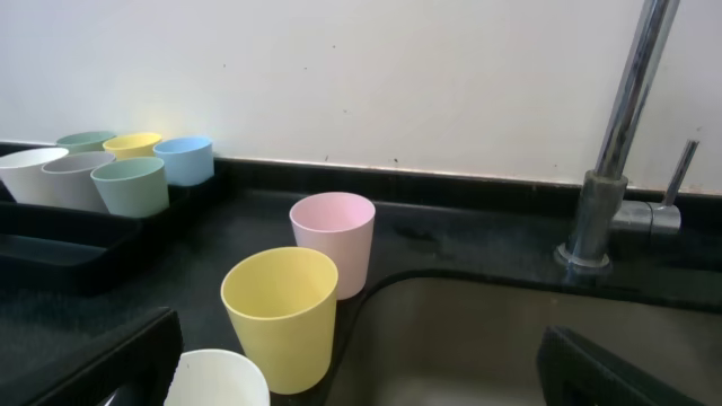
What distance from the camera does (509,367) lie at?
0.411 metres

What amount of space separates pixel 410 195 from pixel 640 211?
0.837ft

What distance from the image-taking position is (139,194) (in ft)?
1.370

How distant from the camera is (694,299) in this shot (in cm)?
34.5

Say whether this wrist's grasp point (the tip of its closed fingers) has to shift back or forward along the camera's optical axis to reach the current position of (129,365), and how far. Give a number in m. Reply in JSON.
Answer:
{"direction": "back", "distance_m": 0.022}

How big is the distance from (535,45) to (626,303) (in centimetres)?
28.6

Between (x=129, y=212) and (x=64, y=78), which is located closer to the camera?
(x=129, y=212)

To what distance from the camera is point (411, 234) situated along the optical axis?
1.485 feet

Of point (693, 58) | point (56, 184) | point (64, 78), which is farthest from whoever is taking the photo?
point (64, 78)

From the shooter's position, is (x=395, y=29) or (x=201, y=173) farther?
(x=201, y=173)

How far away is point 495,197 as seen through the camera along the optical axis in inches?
18.93

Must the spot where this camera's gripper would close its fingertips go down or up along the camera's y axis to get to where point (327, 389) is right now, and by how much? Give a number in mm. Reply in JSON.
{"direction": "down", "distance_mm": 97}

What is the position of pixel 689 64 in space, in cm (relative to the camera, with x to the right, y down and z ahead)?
(35.4, -15.2, 39.3)

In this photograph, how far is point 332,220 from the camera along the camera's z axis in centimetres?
36.0

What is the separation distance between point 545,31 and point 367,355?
15.42 inches

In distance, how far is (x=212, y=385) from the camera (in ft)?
0.625

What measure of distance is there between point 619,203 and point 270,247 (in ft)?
1.212

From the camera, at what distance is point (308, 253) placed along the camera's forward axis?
0.278 metres

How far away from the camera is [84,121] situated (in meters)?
0.614

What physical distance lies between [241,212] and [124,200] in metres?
0.143

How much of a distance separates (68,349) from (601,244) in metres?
0.503

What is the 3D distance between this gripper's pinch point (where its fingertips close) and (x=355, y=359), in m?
0.247

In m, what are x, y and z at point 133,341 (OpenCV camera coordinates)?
(-0.048, 0.029, 0.079)

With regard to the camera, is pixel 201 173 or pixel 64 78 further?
pixel 64 78

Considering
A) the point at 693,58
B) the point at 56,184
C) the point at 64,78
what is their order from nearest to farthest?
the point at 693,58 → the point at 56,184 → the point at 64,78

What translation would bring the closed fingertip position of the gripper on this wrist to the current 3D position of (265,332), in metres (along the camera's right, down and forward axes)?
(-0.057, 0.041, 0.125)

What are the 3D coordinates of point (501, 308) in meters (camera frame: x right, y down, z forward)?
(0.148, 0.106, 0.384)
